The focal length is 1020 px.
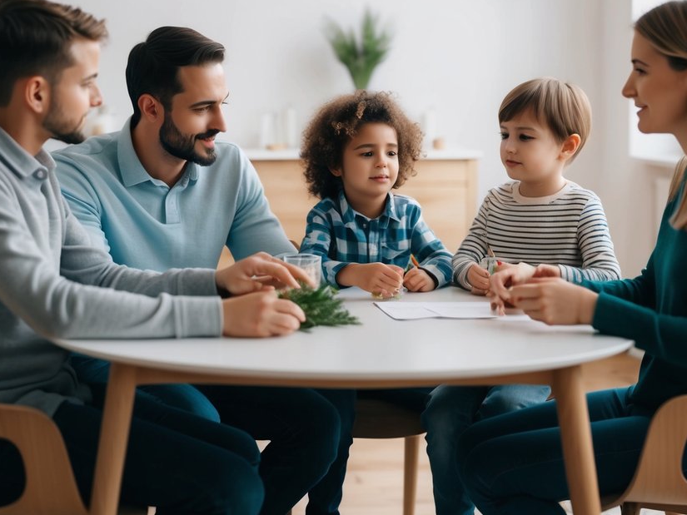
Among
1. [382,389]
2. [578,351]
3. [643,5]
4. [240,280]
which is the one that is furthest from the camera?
[643,5]

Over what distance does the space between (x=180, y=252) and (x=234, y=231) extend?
0.54ft

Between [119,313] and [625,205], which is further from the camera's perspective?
[625,205]

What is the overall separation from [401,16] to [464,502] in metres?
3.10

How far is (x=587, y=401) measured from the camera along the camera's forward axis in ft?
6.36

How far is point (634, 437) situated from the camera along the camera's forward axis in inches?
65.8

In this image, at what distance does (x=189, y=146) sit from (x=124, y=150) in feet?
0.46

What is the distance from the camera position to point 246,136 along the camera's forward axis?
4721 mm

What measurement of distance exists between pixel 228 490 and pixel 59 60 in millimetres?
759

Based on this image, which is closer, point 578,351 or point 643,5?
point 578,351

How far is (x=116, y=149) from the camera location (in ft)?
7.45

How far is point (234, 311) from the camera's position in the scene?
5.30 ft

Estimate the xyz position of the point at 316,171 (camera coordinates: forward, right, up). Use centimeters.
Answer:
(250, -7, 21)

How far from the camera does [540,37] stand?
4.79 metres

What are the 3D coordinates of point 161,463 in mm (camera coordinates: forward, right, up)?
(1651, -289, -327)

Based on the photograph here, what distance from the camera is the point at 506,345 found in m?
1.56

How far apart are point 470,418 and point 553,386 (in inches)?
20.8

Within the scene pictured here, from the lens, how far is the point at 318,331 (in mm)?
1678

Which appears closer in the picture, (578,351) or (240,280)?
(578,351)

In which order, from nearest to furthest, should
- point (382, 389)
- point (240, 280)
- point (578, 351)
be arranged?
point (578, 351), point (240, 280), point (382, 389)

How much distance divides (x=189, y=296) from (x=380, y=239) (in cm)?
72

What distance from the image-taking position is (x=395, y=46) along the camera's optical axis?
4746 millimetres

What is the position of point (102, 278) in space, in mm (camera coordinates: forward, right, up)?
(1907, -445, -38)
